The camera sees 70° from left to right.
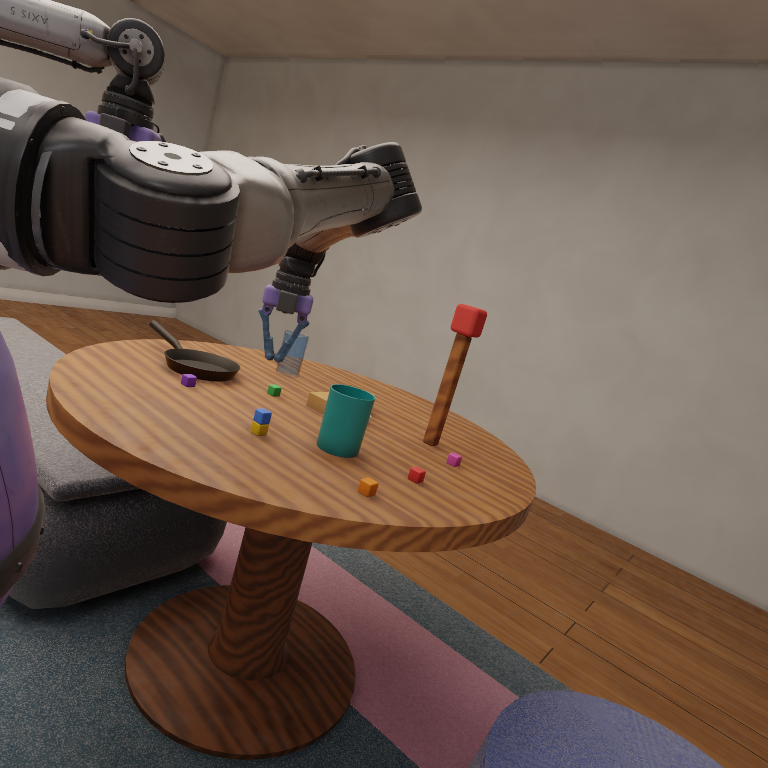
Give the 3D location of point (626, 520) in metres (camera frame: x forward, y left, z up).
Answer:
(3.156, -1.396, -0.786)

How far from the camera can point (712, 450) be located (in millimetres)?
2904

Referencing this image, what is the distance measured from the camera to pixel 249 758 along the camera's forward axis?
1.195 m

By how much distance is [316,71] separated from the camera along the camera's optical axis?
458.3 cm

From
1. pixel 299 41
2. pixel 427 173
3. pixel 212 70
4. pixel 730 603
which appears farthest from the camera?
pixel 212 70

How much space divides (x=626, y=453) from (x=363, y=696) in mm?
2275

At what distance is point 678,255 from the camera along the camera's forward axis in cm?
299.8

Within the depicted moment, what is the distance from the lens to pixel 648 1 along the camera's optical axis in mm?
2540

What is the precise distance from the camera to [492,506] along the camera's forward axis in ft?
3.348

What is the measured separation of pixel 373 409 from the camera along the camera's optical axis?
145.9 cm

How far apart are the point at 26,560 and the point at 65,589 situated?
1136 millimetres

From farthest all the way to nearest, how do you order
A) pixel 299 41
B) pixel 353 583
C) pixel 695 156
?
1. pixel 299 41
2. pixel 695 156
3. pixel 353 583

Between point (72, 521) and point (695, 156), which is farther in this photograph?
point (695, 156)

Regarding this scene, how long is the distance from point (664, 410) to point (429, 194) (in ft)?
7.022

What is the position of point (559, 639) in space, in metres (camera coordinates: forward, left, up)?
(2.007, -0.643, -0.935)

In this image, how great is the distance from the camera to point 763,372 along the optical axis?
9.098 feet

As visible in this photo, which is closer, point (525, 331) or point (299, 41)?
point (525, 331)

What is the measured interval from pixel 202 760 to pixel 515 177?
343.4cm

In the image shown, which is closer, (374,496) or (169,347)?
(374,496)

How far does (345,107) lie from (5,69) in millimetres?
2509

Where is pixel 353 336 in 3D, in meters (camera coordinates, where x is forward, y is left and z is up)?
(4.350, 0.242, 0.377)

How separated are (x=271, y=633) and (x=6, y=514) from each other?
1104 millimetres

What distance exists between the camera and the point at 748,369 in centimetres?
281.0
